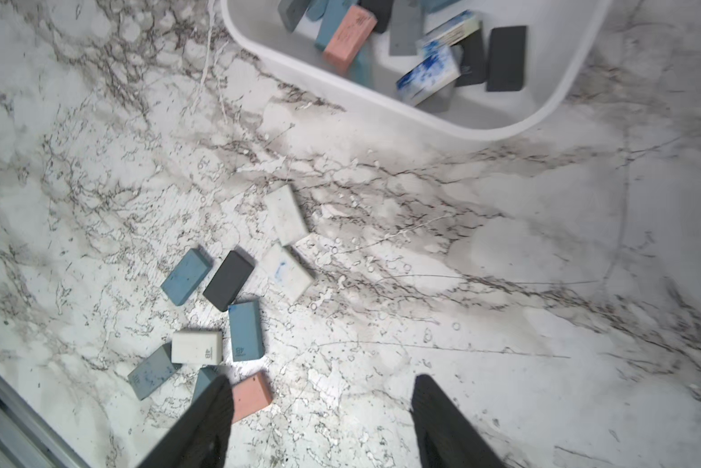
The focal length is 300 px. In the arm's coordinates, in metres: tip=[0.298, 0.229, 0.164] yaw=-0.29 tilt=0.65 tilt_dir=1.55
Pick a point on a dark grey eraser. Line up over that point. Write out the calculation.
Dark grey eraser: pixel (295, 1)
Going straight down, the gripper lands at: (363, 323)
Gap right in the image ~ -0.055 m
Gap up in the image ~ 0.258 m
Image right, in the arm's axes = (cos(yaw), sin(yaw)) = (cos(-0.29), sin(-0.29)) = (0.958, -0.286)
Image up, in the arm's axes = (-sin(yaw), cos(yaw)) = (0.286, 0.958)
Move = gap right * image right + gap up * image up = -0.055 * (0.958, -0.286) + 0.258 * (0.286, 0.958) = (0.021, 0.263) m
Goal = tip + move = (0.298, 0.229) + (0.021, 0.263) = (0.319, 0.492) m
Distance to move = sqrt(0.021**2 + 0.263**2) = 0.264 m
Lined up before the move (within 0.02 m)? 0.264 >= 0.02, so no
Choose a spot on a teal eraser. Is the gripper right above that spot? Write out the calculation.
Teal eraser: pixel (244, 314)
Going straight down, the gripper lands at: (363, 323)
Gap right in the image ~ -0.101 m
Gap up in the image ~ 0.004 m
Image right, in the arm's axes = (cos(yaw), sin(yaw)) = (cos(-0.29), sin(-0.29)) = (0.958, -0.286)
Image up, in the arm's axes = (-sin(yaw), cos(yaw)) = (0.286, 0.958)
Move = gap right * image right + gap up * image up = -0.101 * (0.958, -0.286) + 0.004 * (0.286, 0.958) = (-0.096, 0.033) m
Goal = tip + move = (0.298, 0.229) + (-0.096, 0.033) = (0.202, 0.262) m
Distance to move = sqrt((-0.096)**2 + 0.033**2) = 0.102 m
Lined up (within 0.02 m)? 0.102 >= 0.02, so no
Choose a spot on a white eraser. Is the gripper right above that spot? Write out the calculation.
White eraser: pixel (283, 209)
Going straight down, the gripper lands at: (363, 323)
Gap right in the image ~ -0.067 m
Gap up in the image ~ 0.088 m
Image right, in the arm's axes = (cos(yaw), sin(yaw)) = (cos(-0.29), sin(-0.29)) = (0.958, -0.286)
Image up, in the arm's axes = (-sin(yaw), cos(yaw)) = (0.286, 0.958)
Move = gap right * image right + gap up * image up = -0.067 * (0.958, -0.286) + 0.088 * (0.286, 0.958) = (-0.039, 0.103) m
Goal = tip + move = (0.298, 0.229) + (-0.039, 0.103) = (0.259, 0.332) m
Distance to move = sqrt((-0.039)**2 + 0.103**2) = 0.110 m
Lined up (within 0.02 m)? 0.110 >= 0.02, so no
